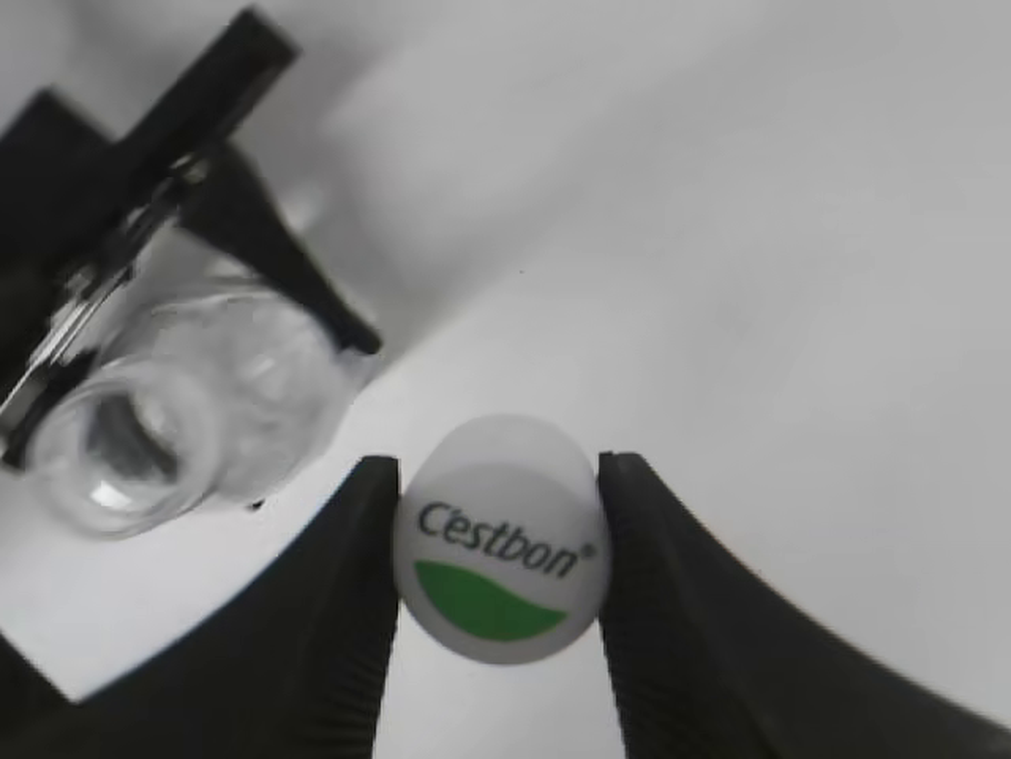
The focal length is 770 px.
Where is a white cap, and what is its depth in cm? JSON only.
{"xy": [503, 539], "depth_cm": 10.5}
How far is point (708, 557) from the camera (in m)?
0.087
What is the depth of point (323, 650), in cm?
7.2
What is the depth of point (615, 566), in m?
0.104
